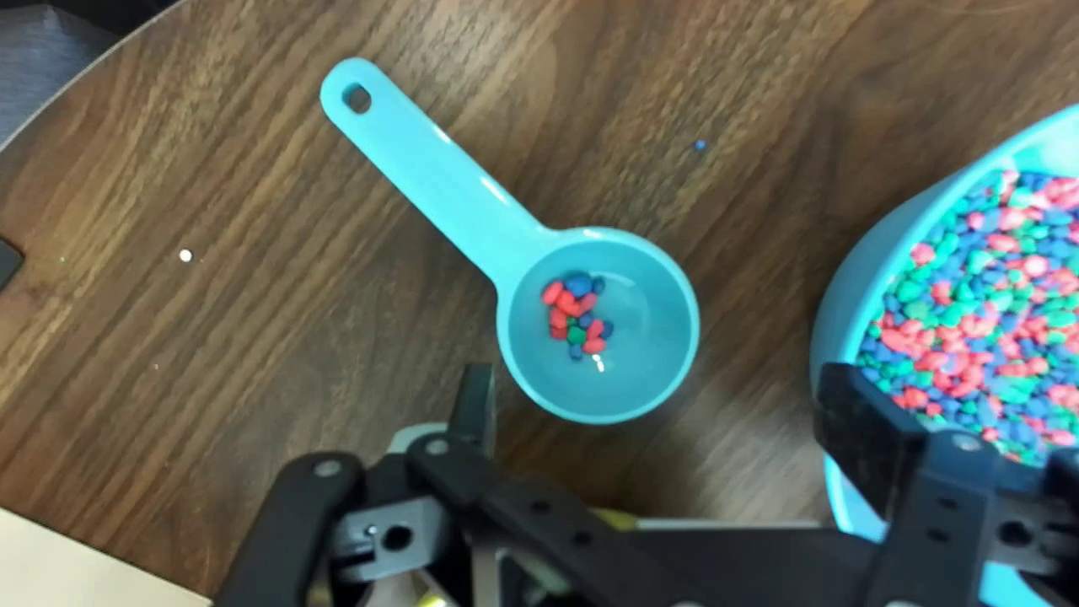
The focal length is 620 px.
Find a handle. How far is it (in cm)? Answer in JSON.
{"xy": [474, 212], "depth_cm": 20.4}
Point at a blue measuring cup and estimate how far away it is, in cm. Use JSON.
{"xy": [604, 389], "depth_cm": 21.3}
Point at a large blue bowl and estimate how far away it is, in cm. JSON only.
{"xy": [837, 331], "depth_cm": 18.3}
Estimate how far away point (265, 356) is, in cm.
22.0
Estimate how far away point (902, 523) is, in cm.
8.8
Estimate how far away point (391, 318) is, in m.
0.22
